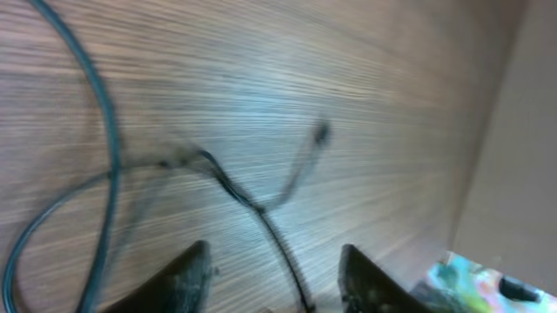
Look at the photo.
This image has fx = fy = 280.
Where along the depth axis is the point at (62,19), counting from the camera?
~4.5 inches.

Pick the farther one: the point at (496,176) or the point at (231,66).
The point at (496,176).

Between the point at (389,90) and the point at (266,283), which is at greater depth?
The point at (389,90).

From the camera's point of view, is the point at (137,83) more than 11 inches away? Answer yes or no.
No.

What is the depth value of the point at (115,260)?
~6.1 inches.

